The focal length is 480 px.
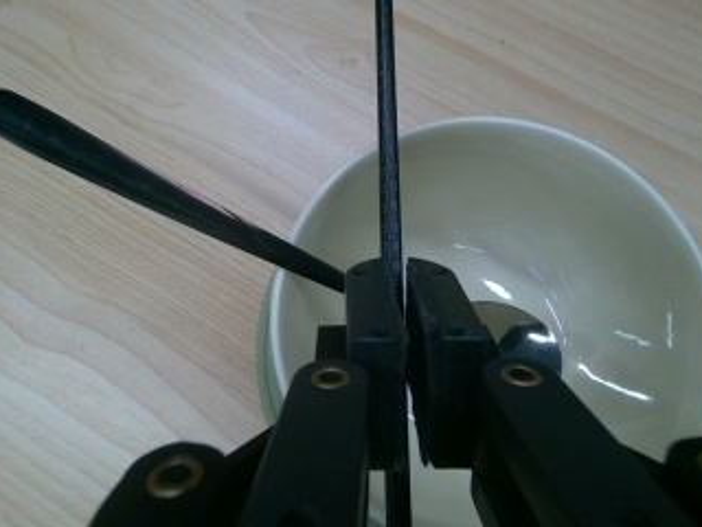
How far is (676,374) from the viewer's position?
5.33 inches

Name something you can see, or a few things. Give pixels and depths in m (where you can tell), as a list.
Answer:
- cream bowl (595,231): 0.156 m
- thin black stick (385,121)

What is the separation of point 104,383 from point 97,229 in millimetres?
69

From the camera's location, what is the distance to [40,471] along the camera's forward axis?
0.189 meters

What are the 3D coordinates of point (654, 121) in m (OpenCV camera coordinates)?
(0.144, -0.067, 0.224)

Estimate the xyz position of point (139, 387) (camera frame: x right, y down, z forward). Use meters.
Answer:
(-0.087, 0.051, 0.196)

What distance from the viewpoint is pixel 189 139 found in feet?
0.750

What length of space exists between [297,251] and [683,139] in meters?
0.199

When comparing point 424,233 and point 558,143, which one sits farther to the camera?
point 424,233

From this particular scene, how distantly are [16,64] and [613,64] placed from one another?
0.302m

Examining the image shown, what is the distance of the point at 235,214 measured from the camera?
0.711ft

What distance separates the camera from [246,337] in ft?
0.659

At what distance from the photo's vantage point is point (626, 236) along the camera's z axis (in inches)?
5.81

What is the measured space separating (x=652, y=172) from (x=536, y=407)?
0.658ft

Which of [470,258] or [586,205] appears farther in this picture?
[470,258]

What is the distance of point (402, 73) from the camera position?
0.235m

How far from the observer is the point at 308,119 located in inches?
9.03

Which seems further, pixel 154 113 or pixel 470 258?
pixel 154 113
